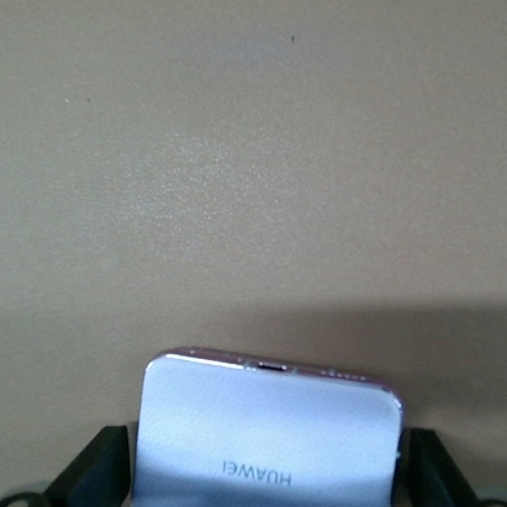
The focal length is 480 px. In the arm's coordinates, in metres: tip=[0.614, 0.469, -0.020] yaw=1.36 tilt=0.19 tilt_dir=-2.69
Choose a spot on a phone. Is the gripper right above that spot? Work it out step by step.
Phone: at (265, 432)
Where the gripper would land: (273, 440)
Offset right in the image ~ 0.004 m
Offset up in the image ~ 0.013 m
Image right, in the arm's axes = (cos(yaw), sin(yaw)) = (cos(1.36), sin(1.36)) = (0.209, 0.978)
Image up, in the arm's axes = (-sin(yaw), cos(yaw)) = (-0.978, 0.209)
Move = offset right * image right + offset up * image up = 0.004 * (0.209, 0.978) + 0.013 * (-0.978, 0.209) = (-0.012, 0.007) m
Target = tip + move = (0.614, 0.469) + (-0.012, 0.007) = (0.602, 0.476) m
Length of the move = sqrt((-0.012)**2 + 0.007**2) = 0.014 m
Lined up (within 0.02 m)? 0.014 < 0.02, so yes
